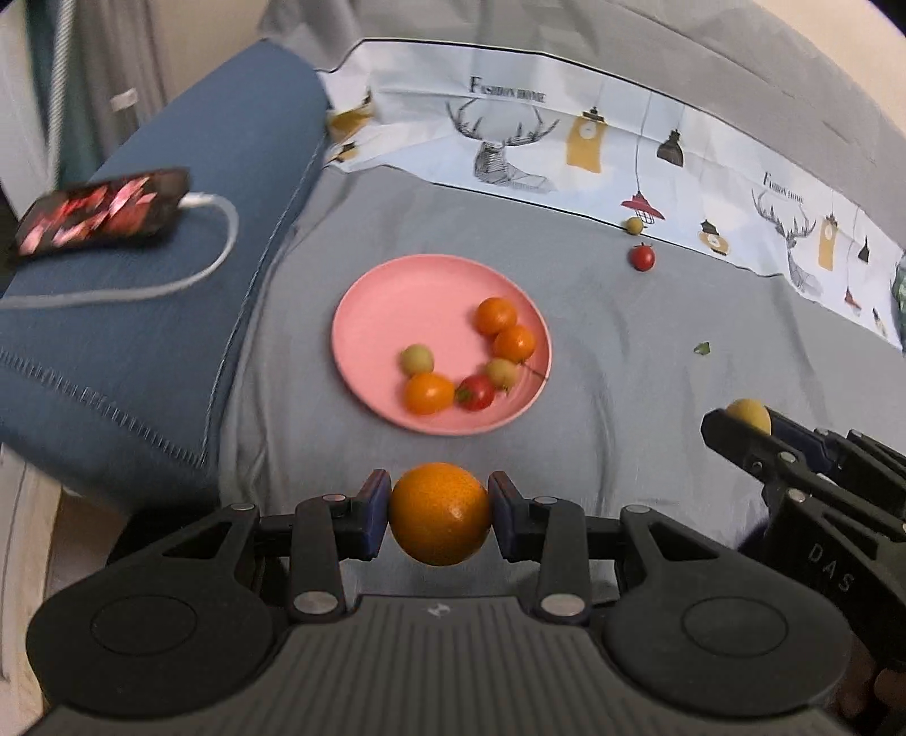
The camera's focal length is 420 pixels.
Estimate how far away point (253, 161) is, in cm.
33.7
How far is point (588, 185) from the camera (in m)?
0.588
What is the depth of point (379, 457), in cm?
33.2
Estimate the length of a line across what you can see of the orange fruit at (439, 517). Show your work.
Real size ≈ 3.3 cm
Endpoints: (439, 462), (439, 567)
Size in pixels = 567 - 462 = 105 px
